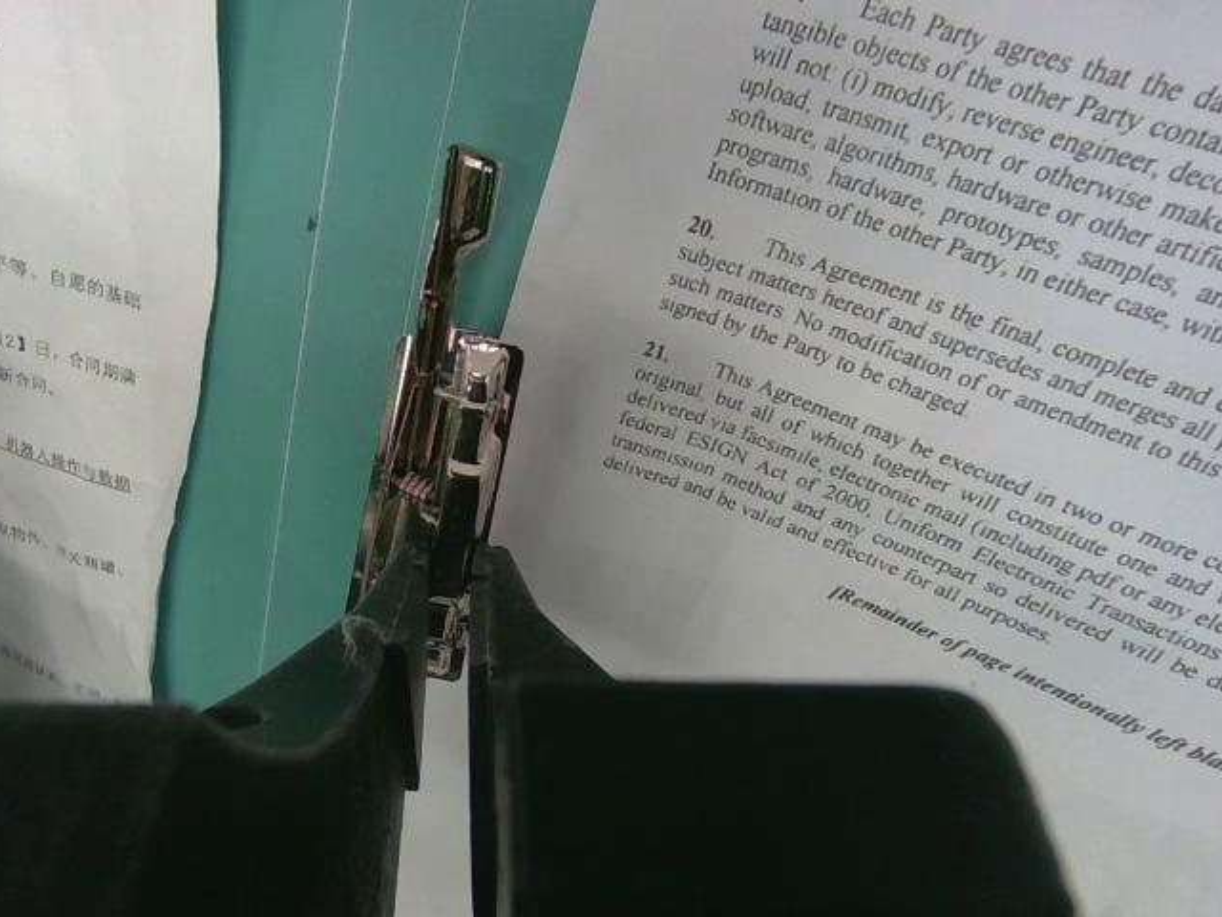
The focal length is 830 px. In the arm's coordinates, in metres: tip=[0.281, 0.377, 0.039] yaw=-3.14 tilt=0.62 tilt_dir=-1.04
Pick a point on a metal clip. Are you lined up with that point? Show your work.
Metal clip: at (449, 402)
Going straight down, the gripper lands at: (483, 527)
Offset right in the picture ≈ -0.001 m
Offset up in the picture ≈ 0.029 m
Picture right, in the arm's axes = (cos(yaw), sin(yaw)) = (cos(-3.14), sin(-3.14)) = (-1.000, -0.002)
Picture up, in the arm's axes = (-sin(yaw), cos(yaw)) = (0.002, -1.000)
Move = offset right × picture right + offset up × picture up = -0.001 × (-1.000, -0.002) + 0.029 × (0.002, -1.000) = (0.001, -0.029) m
New position = tip + move = (0.281, 0.377) + (0.001, -0.029) = (0.282, 0.348) m
Distance to move = √(0.001² + (-0.029)²) = 0.029 m
Lined up (within 0.02 m)? 0.029 ≥ 0.02, so no
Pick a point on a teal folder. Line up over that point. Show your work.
Teal folder: at (365, 81)
Going straight down, the gripper lands at: (483, 527)
Offset right in the picture ≈ -0.020 m
Offset up in the picture ≈ 0.082 m
Picture right, in the arm's axes = (cos(yaw), sin(yaw)) = (cos(-3.14), sin(-3.14)) = (-1.000, -0.002)
Picture up, in the arm's axes = (-sin(yaw), cos(yaw)) = (0.002, -1.000)
Move = offset right × picture right + offset up × picture up = -0.020 × (-1.000, -0.002) + 0.082 × (0.002, -1.000) = (0.020, -0.082) m
New position = tip + move = (0.281, 0.377) + (0.020, -0.082) = (0.301, 0.295) m
Distance to move = √(0.020² + (-0.082)²) = 0.084 m
Already lined up (within 0.02 m)? 0.084 ≥ 0.02, so no
